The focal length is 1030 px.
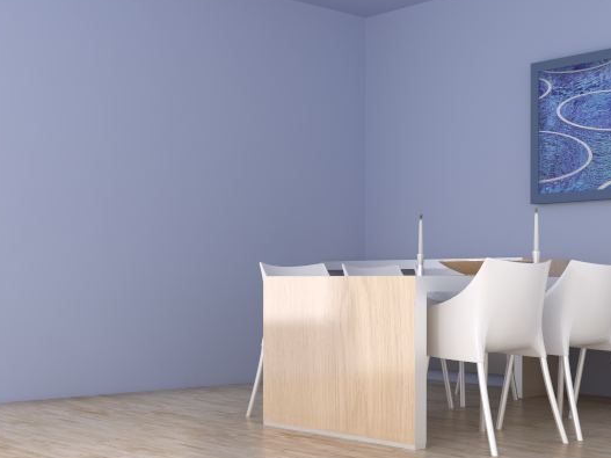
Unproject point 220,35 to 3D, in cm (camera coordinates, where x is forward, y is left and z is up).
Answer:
(699, 56, 129)

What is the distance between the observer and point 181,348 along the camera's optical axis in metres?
6.68

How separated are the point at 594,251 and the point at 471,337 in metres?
2.38

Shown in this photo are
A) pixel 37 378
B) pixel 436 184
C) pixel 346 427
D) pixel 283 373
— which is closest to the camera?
pixel 346 427

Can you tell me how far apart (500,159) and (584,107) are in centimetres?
75

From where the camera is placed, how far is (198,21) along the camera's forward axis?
6878 mm

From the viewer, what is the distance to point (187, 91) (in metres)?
6.79

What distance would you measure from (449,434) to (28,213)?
2.85 m

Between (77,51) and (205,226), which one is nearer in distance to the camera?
(77,51)

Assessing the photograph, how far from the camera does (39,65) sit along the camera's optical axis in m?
6.12

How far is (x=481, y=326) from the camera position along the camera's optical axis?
4.17 metres

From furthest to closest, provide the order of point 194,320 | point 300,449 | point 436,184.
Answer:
point 436,184 > point 194,320 > point 300,449

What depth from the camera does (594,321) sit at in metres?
4.62

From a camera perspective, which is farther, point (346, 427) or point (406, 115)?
point (406, 115)

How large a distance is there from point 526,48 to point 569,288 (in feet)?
8.60

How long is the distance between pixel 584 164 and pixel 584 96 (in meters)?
0.41

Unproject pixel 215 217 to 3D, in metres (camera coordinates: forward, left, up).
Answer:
(6.90, 0.60, 0.08)

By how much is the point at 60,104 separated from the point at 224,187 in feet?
4.15

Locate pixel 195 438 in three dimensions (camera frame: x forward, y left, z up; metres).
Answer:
(4.50, 0.48, -0.92)

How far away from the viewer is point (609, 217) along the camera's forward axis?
6200mm

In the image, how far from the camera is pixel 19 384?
594 centimetres

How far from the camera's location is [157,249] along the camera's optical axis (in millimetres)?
6591

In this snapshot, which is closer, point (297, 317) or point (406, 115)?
point (297, 317)
